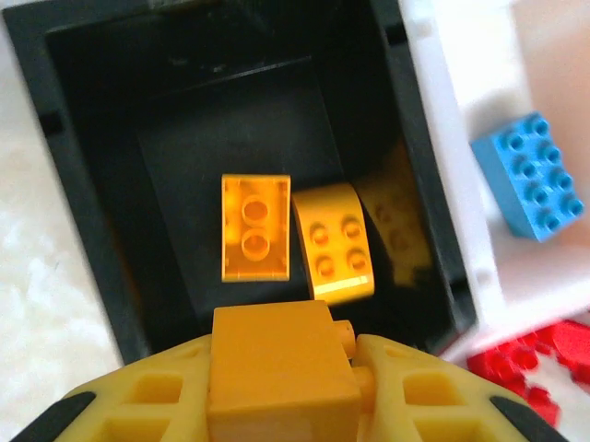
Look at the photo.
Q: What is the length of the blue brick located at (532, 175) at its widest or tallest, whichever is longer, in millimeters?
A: 63 millimeters.
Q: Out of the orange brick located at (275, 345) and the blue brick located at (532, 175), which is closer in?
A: The orange brick.
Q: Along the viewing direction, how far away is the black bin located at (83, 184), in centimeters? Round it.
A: 11 centimeters.
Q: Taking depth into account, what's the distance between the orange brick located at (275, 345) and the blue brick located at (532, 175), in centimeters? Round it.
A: 18 centimeters.
